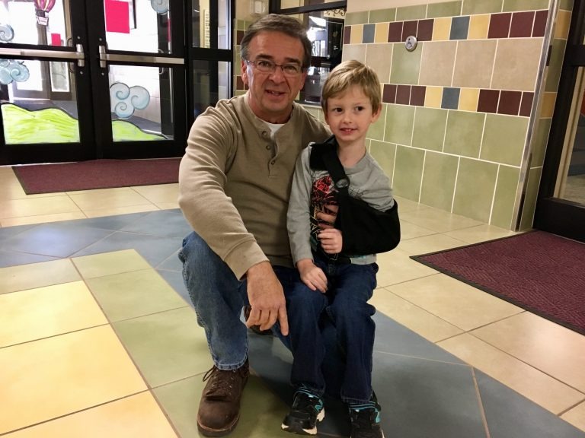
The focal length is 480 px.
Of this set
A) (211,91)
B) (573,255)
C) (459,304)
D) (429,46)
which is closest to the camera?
(459,304)

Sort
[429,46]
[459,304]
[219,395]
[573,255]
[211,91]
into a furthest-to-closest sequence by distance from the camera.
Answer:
[211,91] → [429,46] → [573,255] → [459,304] → [219,395]

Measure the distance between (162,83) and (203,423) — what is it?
4.06m

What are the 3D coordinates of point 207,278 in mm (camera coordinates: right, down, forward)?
(-203, 143, 1150)

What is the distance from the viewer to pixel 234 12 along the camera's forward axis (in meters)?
4.84

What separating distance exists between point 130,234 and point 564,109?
8.08ft

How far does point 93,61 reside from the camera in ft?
13.8

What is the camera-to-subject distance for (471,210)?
3014mm

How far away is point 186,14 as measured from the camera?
14.9 feet

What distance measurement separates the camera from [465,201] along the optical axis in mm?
3041

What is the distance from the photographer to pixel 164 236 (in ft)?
8.16

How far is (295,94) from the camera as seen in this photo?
135 cm

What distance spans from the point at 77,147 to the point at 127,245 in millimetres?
2339

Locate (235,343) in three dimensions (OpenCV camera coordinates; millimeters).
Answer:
(-146, 321, 1244)

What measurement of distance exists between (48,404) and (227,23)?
14.4ft

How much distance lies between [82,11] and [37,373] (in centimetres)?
363

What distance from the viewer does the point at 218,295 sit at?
1167 millimetres

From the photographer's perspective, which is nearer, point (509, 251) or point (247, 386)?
point (247, 386)

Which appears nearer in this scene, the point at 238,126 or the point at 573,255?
the point at 238,126

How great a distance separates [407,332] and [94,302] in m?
1.12

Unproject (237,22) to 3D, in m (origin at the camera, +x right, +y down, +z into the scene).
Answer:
(-0.56, -1.99, 4.87)

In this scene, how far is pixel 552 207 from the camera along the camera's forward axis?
110 inches

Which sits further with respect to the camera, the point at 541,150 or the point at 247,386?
the point at 541,150
